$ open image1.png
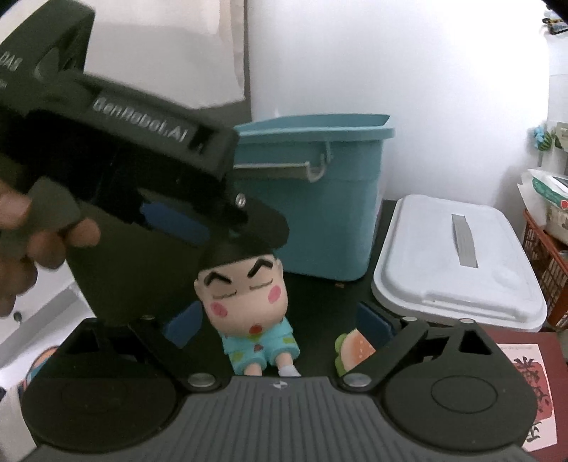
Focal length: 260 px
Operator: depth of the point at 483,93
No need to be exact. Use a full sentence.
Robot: By my estimate, the point at 483,93 is 31 cm from the camera.
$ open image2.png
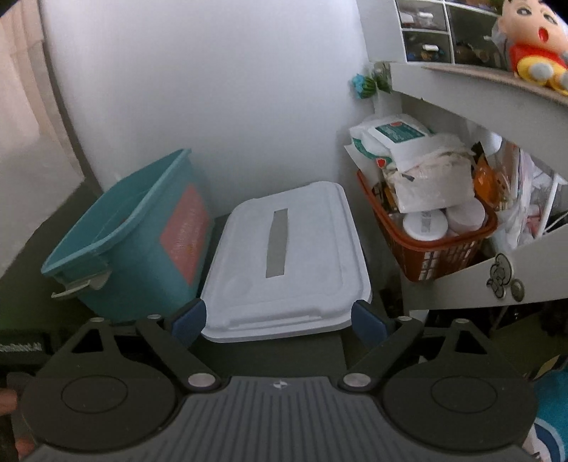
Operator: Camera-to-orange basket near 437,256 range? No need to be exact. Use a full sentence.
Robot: The camera sees the orange basket near 437,256 at a depth of 26 cm.
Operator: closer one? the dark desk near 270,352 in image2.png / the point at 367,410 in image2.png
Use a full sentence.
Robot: The nearer to the camera, of the dark desk near 270,352 in image2.png and the point at 367,410 in image2.png, is the point at 367,410 in image2.png.
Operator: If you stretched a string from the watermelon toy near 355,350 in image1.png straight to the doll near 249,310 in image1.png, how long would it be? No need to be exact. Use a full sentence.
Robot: distance from the watermelon toy near 355,350 in image1.png to the doll near 249,310 in image1.png is roughly 7 cm
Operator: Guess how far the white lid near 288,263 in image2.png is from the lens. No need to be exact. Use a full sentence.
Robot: The distance between the lens and the white lid near 288,263 in image2.png is 31 cm.
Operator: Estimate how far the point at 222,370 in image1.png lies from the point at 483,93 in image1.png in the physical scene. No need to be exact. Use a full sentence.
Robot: The direct distance between the point at 483,93 in image1.png and the point at 222,370 in image1.png works out to 56 cm.
